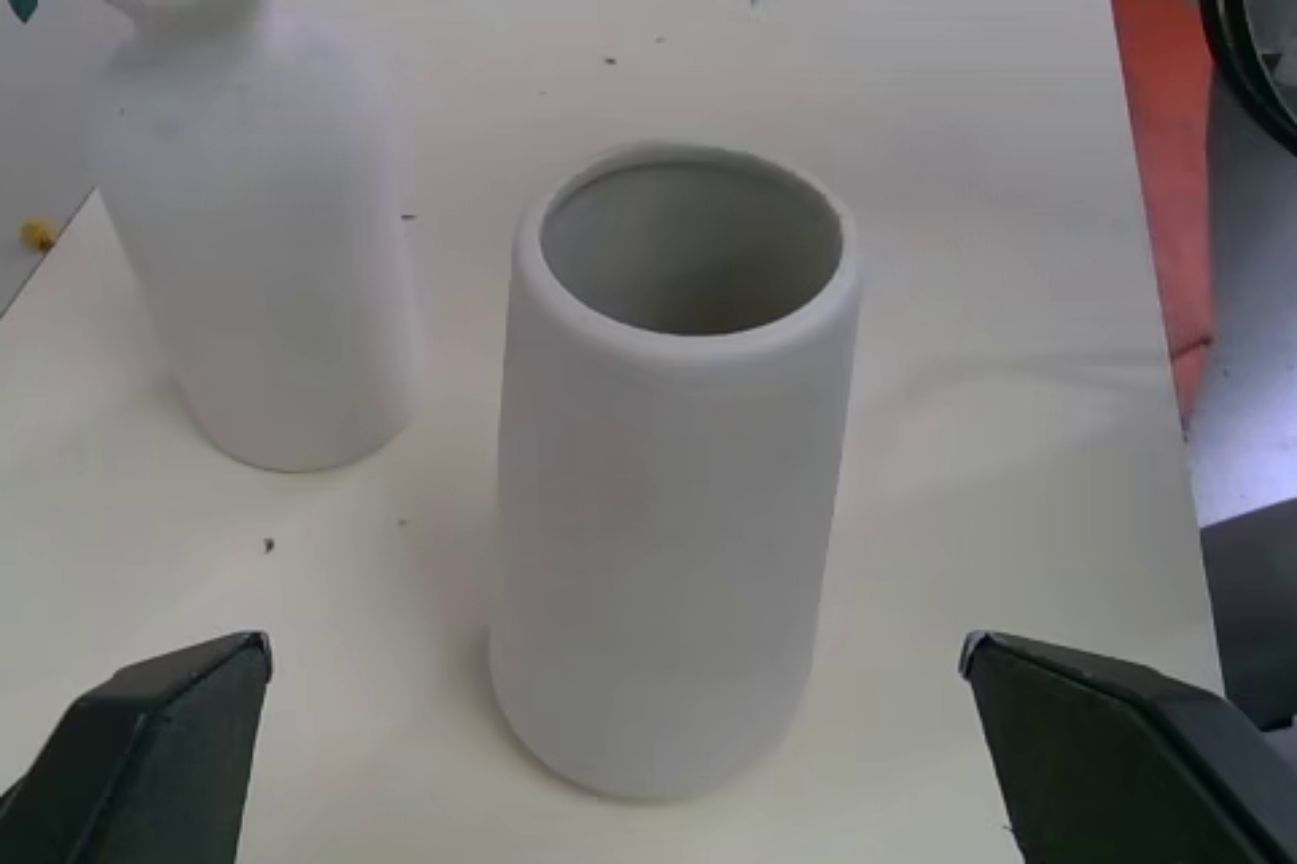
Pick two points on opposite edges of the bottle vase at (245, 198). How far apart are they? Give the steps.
Physical size ≈ 7.4 cm
Endpoints: (109, 211), (399, 185)
Size in the image = sqrt((399 - 109)^2 + (211 - 185)^2) = 291 px
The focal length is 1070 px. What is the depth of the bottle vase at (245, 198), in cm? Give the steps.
Depth = focal length * physical size / size in the image = 1070 * 7.4 / 291 = 27.2 cm
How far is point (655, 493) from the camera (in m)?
0.180
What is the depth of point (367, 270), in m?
0.284
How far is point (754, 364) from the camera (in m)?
0.160
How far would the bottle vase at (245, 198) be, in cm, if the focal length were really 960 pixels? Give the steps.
Depth = focal length * physical size / size in the image = 960 * 7.4 / 291 = 24.4 cm
